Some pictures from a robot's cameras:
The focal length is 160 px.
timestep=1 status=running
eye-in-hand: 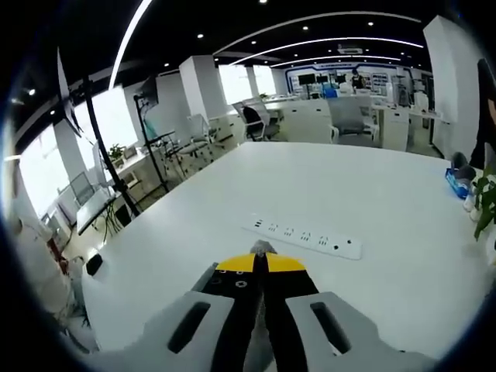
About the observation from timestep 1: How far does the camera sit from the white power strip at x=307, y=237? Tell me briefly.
0.34 meters, roughly.
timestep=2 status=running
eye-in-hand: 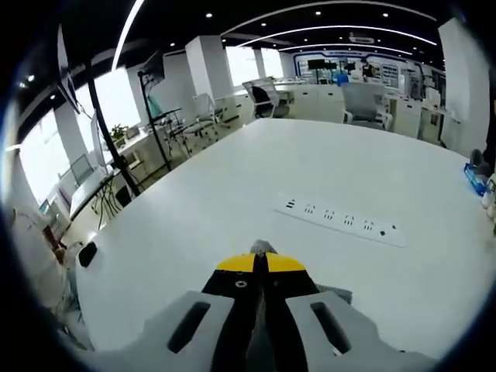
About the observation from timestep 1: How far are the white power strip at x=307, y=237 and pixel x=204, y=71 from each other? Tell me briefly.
roughly 4.61 meters
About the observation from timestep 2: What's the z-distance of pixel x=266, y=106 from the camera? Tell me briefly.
Approximately 2.13 meters.
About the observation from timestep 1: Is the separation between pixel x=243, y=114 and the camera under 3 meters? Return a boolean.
True
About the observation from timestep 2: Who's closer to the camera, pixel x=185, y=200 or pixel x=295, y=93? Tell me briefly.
The closer one is pixel x=185, y=200.
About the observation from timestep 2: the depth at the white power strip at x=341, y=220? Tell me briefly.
Maybe 0.27 meters.
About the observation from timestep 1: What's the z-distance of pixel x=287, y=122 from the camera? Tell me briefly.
2.54 meters.
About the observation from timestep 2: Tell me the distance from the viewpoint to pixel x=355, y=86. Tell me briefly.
Somewhere near 1.52 meters.
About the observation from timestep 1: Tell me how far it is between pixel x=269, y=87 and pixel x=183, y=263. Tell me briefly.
Around 7.07 meters.
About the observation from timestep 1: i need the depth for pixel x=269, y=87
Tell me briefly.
That's 6.03 meters.
